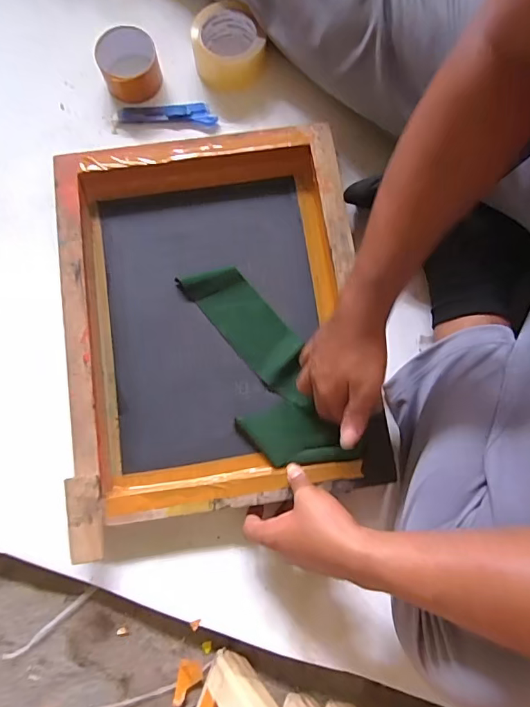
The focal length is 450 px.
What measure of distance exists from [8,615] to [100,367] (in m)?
0.306

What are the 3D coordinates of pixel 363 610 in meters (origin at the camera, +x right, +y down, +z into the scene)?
(0.110, 0.287, 0.509)

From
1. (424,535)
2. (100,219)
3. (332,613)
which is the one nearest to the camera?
(424,535)

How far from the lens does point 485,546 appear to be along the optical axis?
362 millimetres

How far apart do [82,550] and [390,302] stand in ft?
1.349

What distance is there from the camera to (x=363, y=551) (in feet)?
1.303

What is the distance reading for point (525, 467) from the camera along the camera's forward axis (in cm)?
41.9

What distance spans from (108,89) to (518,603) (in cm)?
72.8

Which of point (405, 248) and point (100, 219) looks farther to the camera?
point (100, 219)

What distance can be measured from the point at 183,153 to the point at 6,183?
25.0cm

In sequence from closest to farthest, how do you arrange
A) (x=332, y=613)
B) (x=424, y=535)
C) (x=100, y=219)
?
(x=424, y=535), (x=332, y=613), (x=100, y=219)

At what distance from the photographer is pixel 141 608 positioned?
0.521 meters

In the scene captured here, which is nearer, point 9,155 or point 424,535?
point 424,535

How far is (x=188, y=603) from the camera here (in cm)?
52.7

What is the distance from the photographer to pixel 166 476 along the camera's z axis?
0.544 meters

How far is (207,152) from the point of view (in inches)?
22.92

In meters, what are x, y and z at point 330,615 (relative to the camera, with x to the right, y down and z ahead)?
(0.073, 0.293, 0.508)

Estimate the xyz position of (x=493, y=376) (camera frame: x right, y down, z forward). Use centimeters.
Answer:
(24.4, 2.4, 48.5)

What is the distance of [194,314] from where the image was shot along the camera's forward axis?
0.574 m

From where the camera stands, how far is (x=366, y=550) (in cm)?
39.6

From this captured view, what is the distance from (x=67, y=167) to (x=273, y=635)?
611mm

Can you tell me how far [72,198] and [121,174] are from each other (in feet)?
0.223
